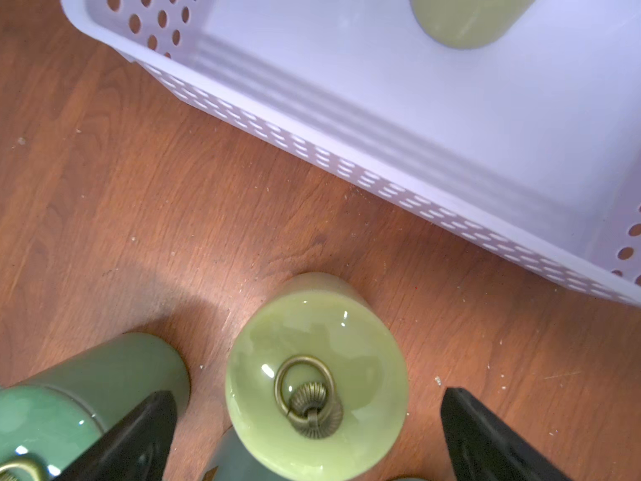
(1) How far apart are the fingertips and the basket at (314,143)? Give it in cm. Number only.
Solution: 9.7
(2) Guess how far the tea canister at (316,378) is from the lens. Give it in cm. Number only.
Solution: 11.2
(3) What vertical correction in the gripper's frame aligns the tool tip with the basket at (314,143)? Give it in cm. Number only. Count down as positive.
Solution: -7.1
